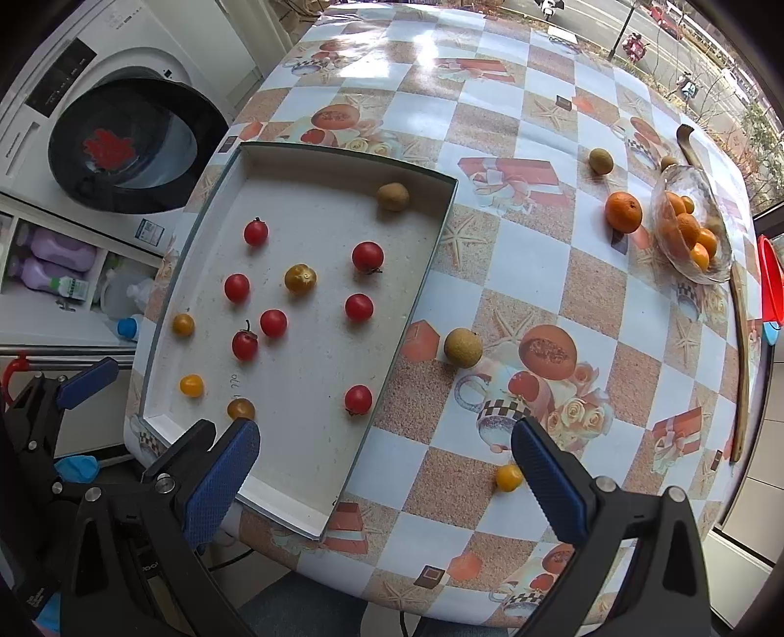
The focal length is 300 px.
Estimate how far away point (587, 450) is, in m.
0.20
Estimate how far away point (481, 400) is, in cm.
21.4
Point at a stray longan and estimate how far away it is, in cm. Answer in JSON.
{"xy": [462, 347], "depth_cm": 19.6}
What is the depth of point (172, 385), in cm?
24.5
